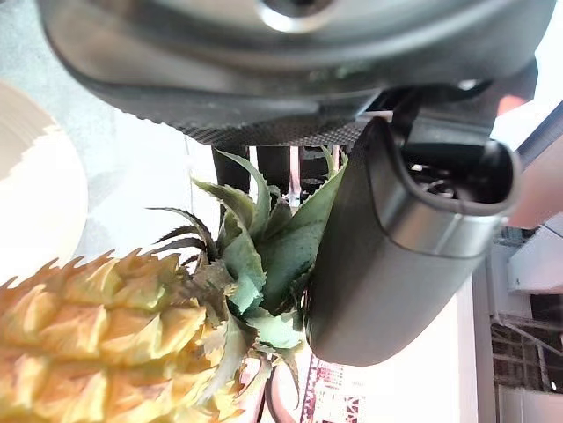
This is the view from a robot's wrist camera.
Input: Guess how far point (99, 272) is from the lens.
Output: 3.8in
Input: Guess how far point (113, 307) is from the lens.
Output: 3.6in
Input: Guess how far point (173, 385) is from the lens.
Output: 3.3in
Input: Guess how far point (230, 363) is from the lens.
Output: 3.6in
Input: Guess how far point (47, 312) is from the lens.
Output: 3.3in
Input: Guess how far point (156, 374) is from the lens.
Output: 3.3in
